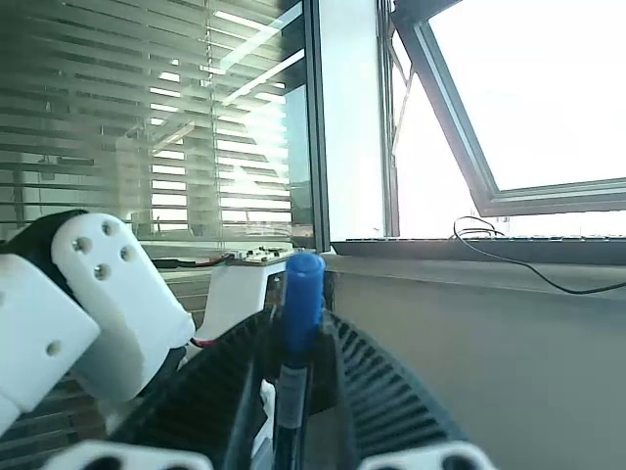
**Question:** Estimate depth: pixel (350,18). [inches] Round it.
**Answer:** 35 in.

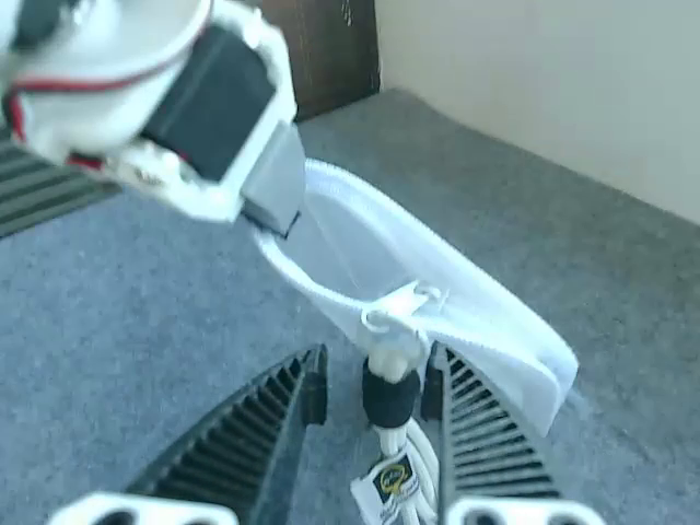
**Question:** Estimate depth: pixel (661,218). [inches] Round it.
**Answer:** 18 in.

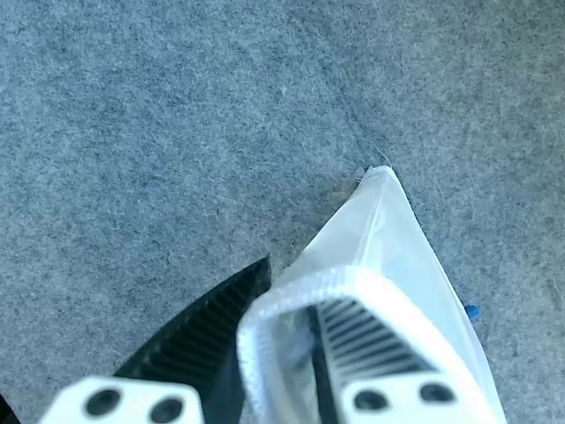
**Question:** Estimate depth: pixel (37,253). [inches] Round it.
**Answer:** 10 in.

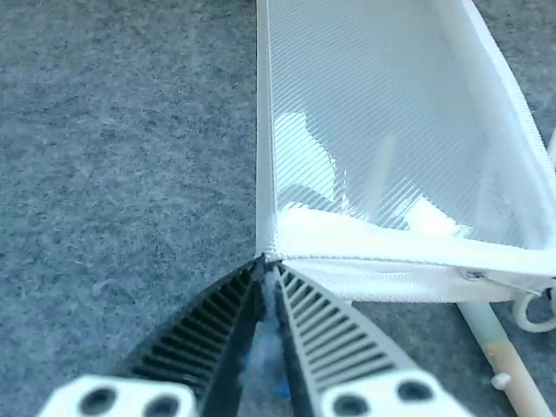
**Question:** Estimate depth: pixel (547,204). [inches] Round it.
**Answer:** 6 in.

